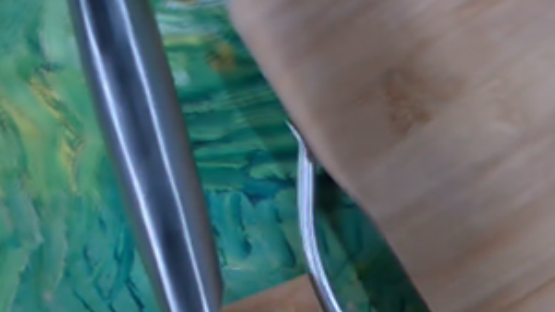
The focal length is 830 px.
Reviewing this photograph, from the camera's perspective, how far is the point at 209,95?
307mm

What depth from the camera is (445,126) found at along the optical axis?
0.275 meters

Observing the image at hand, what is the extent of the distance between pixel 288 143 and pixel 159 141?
0.303 feet

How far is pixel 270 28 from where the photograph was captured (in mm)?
289

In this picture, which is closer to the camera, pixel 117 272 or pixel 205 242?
pixel 205 242

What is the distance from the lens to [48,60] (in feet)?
1.046

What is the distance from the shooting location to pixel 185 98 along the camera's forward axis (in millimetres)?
308

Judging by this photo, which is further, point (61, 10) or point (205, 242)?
point (61, 10)

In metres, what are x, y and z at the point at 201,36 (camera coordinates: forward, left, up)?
(0.308, 0.028, 0.043)

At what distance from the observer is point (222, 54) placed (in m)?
0.307

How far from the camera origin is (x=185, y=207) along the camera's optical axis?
0.700 feet

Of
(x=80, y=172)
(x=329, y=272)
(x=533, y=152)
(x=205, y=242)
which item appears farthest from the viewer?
(x=80, y=172)

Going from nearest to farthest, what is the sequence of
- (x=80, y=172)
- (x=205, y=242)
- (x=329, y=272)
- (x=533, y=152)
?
1. (x=205, y=242)
2. (x=533, y=152)
3. (x=329, y=272)
4. (x=80, y=172)

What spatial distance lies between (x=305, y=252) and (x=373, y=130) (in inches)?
1.90

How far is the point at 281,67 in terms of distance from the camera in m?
0.287

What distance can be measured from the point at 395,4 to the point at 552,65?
5.4 cm

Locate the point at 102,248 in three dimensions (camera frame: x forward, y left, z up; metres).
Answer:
(0.313, 0.066, -0.035)

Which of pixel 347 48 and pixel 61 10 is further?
pixel 61 10

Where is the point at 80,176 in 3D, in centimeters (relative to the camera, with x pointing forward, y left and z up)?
(31.5, 7.5, -0.8)

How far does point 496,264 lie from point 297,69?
0.093 metres

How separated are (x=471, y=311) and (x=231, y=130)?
10.6 centimetres

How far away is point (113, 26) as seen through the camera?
21.9 cm

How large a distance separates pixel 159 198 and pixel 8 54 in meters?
0.139
